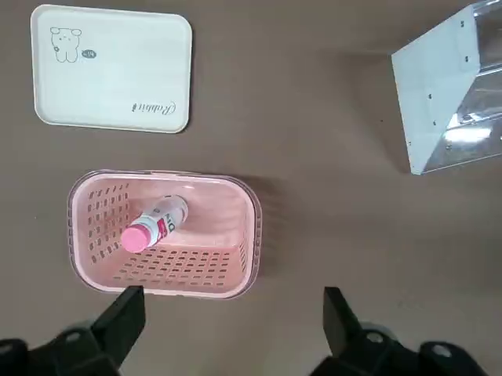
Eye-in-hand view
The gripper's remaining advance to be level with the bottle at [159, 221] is 32 cm.
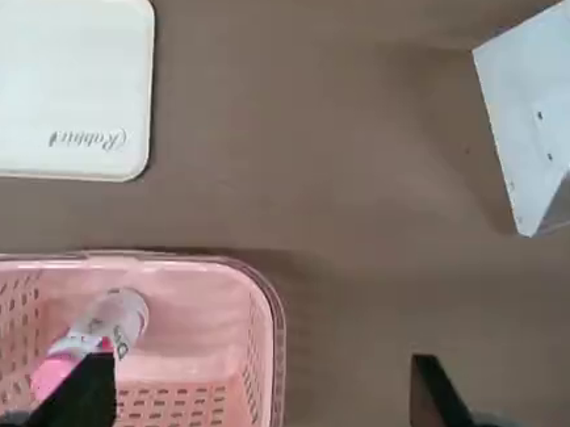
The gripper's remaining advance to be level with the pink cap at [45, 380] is 22 cm.
